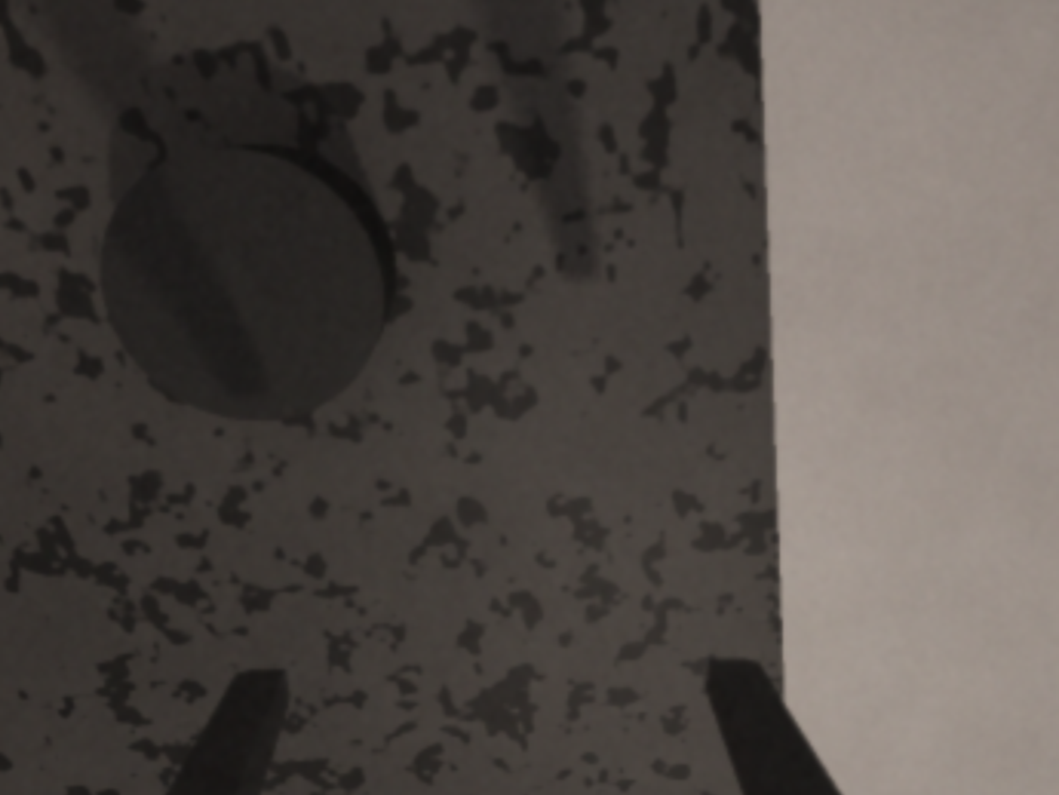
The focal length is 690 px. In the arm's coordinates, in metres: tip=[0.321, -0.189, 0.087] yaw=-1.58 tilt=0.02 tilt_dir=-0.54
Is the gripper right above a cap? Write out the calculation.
Cap: at (250, 280)
Going straight down, the gripper lands at: (492, 471)
Gap right in the picture ≈ -0.041 m
Gap up in the picture ≈ 0.050 m
Picture right, in the arm's axes = (cos(yaw), sin(yaw)) = (cos(-1.58), sin(-1.58)) = (-0.009, -1.000)
Picture up, in the arm's axes = (-sin(yaw), cos(yaw)) = (1.000, -0.009)
Move = gap right · picture right + gap up · picture up = -0.041 · (-0.009, -1.000) + 0.050 · (1.000, -0.009) = (0.050, 0.041) m
Goal = tip + move = (0.321, -0.189) + (0.050, 0.041) = (0.371, -0.148) m
Length of the move = √(0.050² + 0.041²) = 0.065 m
Lined up (within 0.02 m)? 0.065 ≥ 0.02, so no
